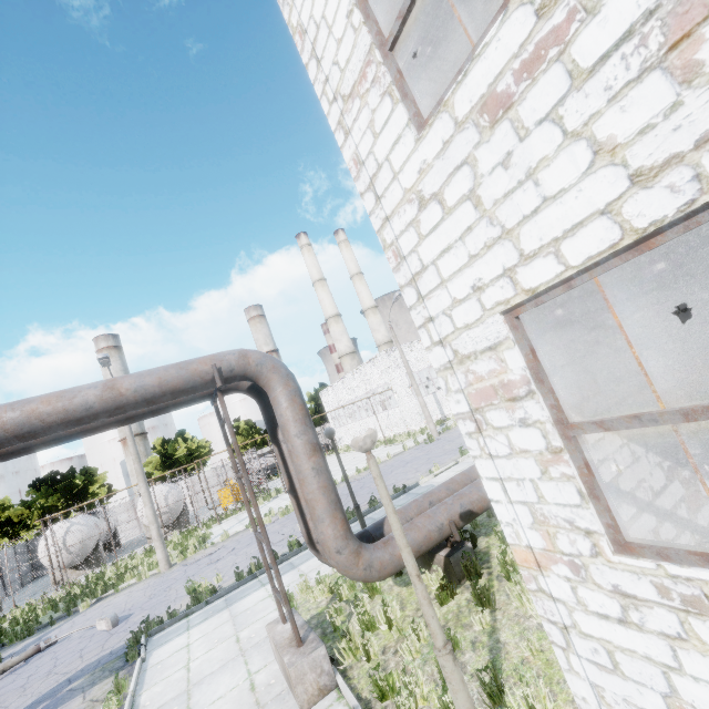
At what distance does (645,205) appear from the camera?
2098 millimetres

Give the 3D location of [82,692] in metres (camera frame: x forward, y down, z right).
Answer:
(7.96, 7.60, -6.10)

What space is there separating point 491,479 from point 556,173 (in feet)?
9.36

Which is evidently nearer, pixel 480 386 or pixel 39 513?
pixel 480 386

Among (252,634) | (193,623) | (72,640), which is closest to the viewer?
(252,634)

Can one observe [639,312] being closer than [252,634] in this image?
Yes

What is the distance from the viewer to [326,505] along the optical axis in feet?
19.3

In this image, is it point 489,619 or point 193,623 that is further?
point 193,623

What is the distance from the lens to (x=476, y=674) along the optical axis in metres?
4.08

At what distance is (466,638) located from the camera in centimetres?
511

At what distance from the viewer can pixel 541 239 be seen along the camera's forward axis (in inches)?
105

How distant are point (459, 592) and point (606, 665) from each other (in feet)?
11.4

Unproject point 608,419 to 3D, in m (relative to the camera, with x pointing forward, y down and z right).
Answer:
(2.61, 0.48, 1.87)

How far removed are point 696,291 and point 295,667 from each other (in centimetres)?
954

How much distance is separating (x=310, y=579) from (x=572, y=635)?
744 cm

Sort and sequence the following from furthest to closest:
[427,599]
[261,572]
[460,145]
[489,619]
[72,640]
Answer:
[72,640] > [261,572] > [489,619] > [427,599] > [460,145]

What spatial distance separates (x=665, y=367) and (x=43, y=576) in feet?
161

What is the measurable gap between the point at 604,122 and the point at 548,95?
445mm

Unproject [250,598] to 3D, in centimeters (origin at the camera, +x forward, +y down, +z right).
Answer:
(952, 656, -278)

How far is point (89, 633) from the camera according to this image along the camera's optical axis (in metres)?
11.9

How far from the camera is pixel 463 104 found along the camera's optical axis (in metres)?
2.92

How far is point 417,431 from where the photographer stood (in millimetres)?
31031

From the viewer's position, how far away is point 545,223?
2605 mm
